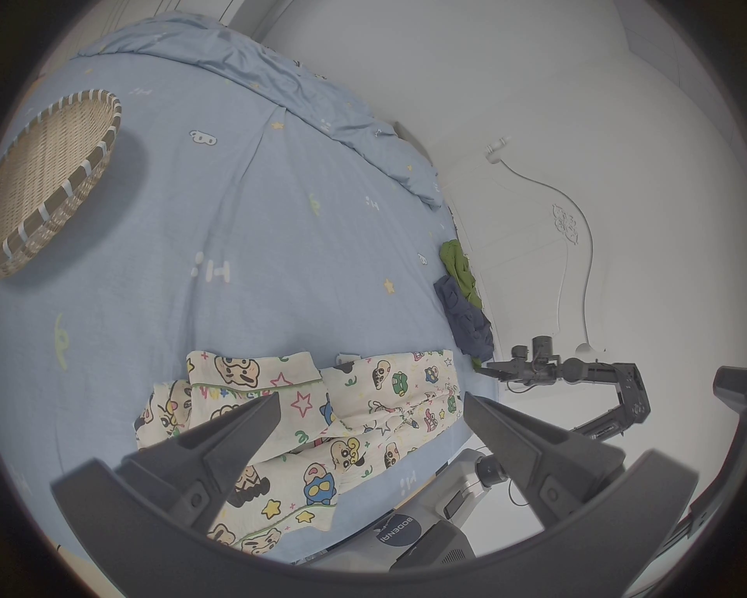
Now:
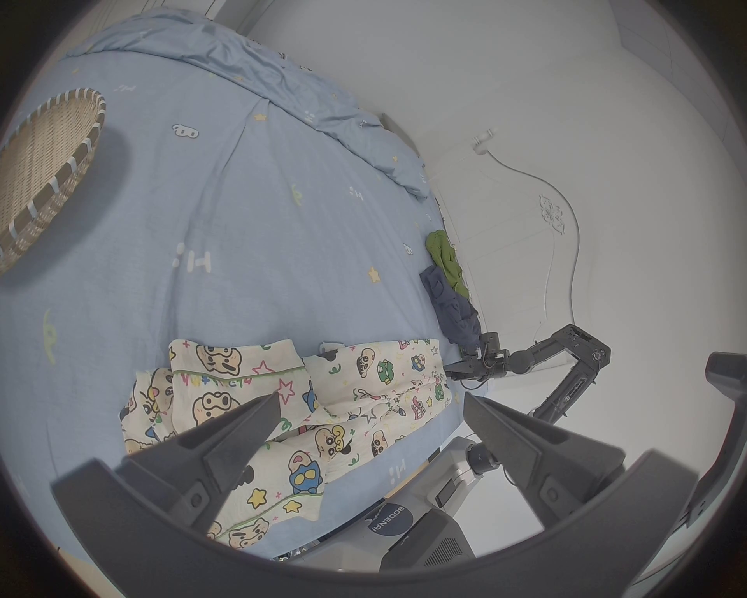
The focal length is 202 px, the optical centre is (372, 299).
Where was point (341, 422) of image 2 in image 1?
[356, 435]
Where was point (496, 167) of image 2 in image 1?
[509, 176]
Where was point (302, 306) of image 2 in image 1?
[320, 317]
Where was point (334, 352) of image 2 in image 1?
[350, 364]
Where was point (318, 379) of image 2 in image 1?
[334, 392]
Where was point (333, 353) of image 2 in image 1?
[350, 365]
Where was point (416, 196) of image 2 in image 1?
[430, 205]
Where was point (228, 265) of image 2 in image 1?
[247, 275]
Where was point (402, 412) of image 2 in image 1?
[415, 425]
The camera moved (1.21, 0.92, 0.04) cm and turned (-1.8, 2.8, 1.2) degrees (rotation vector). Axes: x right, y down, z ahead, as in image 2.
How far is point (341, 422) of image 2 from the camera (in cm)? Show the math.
Same point in image 1: (356, 435)
Lens distortion: too large to triangulate
Depth by eye ~ 23.3 cm
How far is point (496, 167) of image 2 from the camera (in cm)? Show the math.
Same point in image 1: (509, 176)
Lens distortion: too large to triangulate
Depth by eye ~ 92.6 cm
